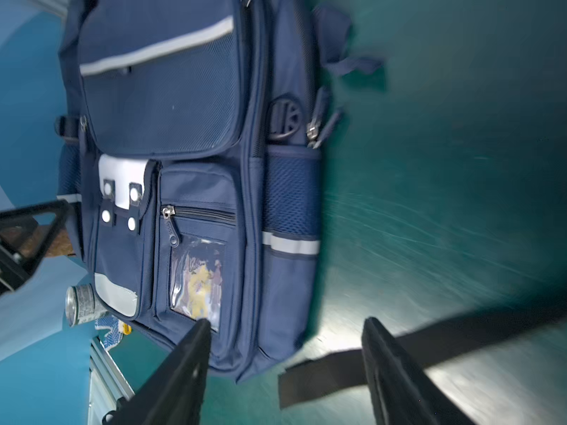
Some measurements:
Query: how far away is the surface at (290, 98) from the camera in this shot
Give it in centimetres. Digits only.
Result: 18.3
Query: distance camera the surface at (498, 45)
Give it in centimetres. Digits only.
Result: 14.2
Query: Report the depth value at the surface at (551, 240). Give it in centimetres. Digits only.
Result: 13.0
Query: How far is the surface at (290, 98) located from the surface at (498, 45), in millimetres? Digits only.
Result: 130
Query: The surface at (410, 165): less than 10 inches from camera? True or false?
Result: true
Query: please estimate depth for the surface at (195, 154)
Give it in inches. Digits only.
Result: 8.3
